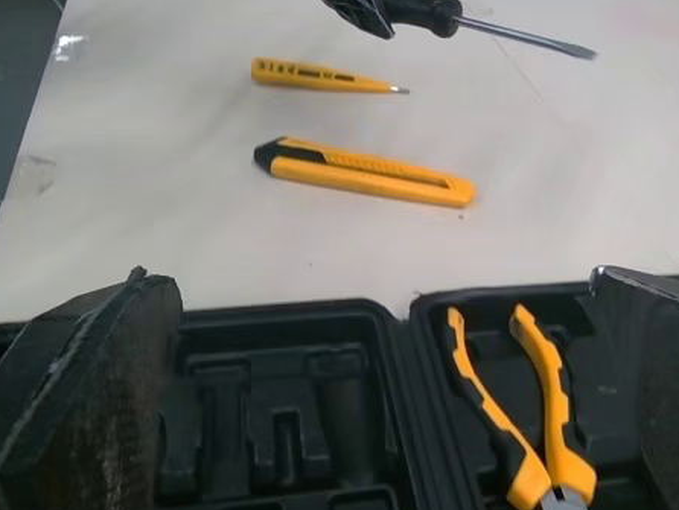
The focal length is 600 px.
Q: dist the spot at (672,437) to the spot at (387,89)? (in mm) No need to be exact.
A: 404 millimeters
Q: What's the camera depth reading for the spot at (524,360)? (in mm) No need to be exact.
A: 267 millimeters
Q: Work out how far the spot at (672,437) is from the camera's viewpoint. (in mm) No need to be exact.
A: 78 millimeters
